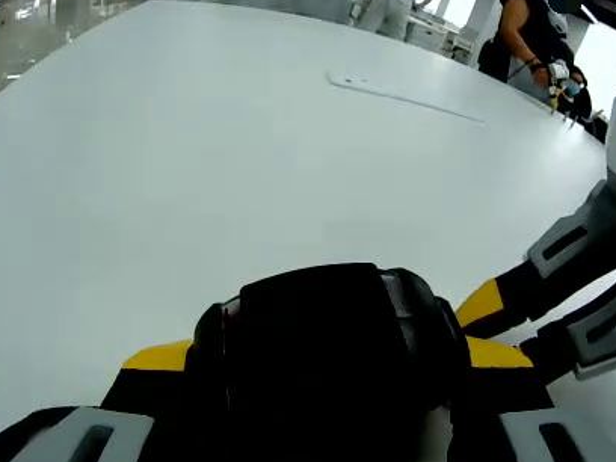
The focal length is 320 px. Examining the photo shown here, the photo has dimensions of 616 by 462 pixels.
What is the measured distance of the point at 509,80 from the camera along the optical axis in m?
1.107

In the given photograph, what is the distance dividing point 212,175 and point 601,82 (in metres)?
6.319

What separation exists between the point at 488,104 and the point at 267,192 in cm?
66.5

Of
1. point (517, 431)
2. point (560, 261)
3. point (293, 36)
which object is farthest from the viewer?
point (293, 36)

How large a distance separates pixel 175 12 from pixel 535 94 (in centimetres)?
149.8

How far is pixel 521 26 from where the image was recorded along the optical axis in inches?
38.22

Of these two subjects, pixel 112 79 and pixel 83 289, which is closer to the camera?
pixel 83 289

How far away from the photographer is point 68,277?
0.144m

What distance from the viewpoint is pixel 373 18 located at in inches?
92.91

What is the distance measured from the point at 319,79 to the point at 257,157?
0.240m

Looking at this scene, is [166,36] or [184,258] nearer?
[184,258]

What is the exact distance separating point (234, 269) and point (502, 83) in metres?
1.365

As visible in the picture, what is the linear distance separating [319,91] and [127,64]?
0.276 metres

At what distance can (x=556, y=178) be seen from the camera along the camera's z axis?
43.2cm

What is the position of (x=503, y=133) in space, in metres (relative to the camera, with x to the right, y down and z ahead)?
(0.370, -0.180, 0.505)

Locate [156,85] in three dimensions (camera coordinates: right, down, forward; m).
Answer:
(-0.180, -0.162, 0.313)

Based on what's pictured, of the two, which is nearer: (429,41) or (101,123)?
(101,123)

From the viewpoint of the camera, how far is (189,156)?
0.240m

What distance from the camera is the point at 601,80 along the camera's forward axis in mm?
3218

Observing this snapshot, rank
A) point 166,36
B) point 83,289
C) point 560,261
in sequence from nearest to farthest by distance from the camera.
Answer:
point 560,261, point 83,289, point 166,36

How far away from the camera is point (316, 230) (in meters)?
0.217

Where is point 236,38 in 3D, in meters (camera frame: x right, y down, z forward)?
(-0.142, -0.352, 0.507)

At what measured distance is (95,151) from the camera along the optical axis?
217mm
